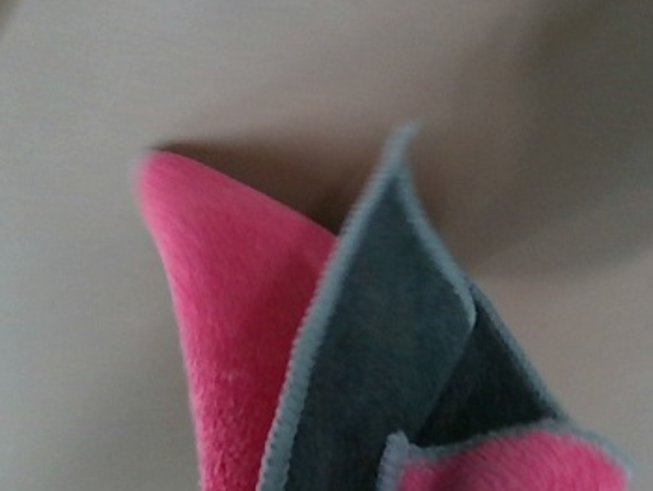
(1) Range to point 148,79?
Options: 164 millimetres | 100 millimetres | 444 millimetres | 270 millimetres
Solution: 270 millimetres
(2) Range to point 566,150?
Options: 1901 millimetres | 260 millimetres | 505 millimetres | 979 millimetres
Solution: 260 millimetres
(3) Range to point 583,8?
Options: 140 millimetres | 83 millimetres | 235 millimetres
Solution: 235 millimetres
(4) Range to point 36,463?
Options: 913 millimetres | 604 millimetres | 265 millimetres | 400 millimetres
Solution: 400 millimetres
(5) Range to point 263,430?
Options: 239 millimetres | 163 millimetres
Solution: 239 millimetres
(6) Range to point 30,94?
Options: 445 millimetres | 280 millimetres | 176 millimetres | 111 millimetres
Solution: 280 millimetres
